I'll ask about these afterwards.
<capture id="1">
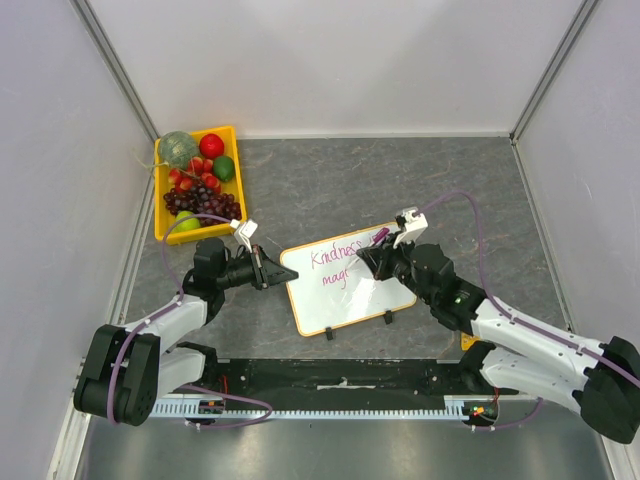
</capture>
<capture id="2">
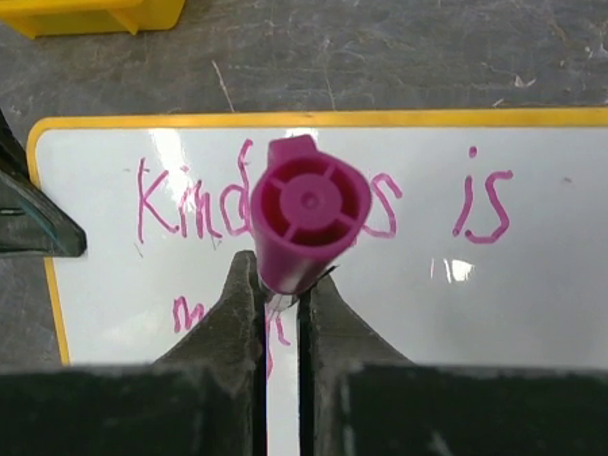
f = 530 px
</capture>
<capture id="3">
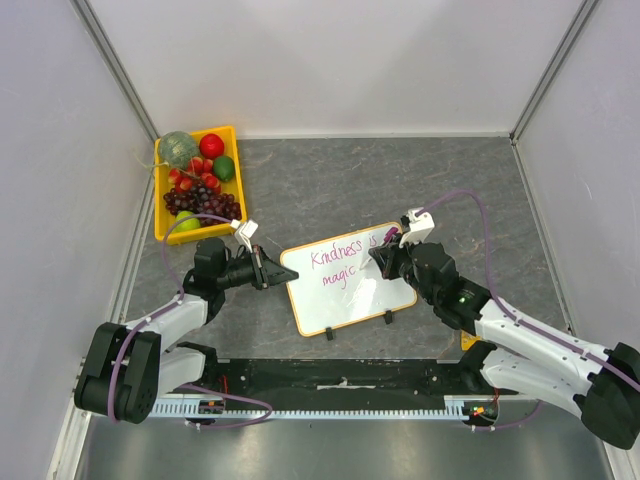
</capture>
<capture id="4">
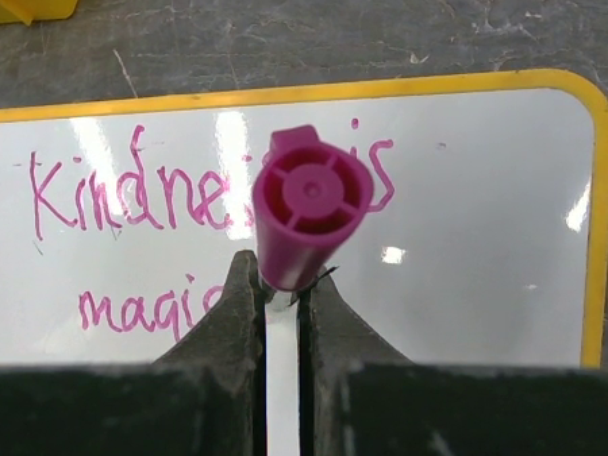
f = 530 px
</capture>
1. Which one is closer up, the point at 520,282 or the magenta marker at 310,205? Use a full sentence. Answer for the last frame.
Between the point at 520,282 and the magenta marker at 310,205, the one more in the foreground is the magenta marker at 310,205.
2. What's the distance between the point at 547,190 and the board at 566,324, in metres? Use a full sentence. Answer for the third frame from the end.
Going straight from the point at 547,190 to the board at 566,324 covers 0.045 m.
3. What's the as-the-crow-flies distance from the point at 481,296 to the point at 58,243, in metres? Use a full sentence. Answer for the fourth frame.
The distance separating the point at 481,296 and the point at 58,243 is roughly 0.180 m.
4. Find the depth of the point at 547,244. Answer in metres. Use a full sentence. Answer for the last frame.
The range from the camera to the point at 547,244 is 0.172 m.
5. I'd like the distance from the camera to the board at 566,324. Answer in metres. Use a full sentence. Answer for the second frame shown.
The camera is separated from the board at 566,324 by 0.174 m.
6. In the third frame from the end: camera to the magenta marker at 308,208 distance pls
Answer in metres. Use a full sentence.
The photo places the magenta marker at 308,208 at a depth of 0.062 m.
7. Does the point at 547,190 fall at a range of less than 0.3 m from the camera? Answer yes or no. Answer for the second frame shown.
Yes.
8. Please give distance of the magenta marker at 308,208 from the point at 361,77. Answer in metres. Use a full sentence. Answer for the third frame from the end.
Measured in 3D, the distance from the magenta marker at 308,208 to the point at 361,77 is 0.326 m.
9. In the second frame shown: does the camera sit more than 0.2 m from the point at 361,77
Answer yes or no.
Yes.
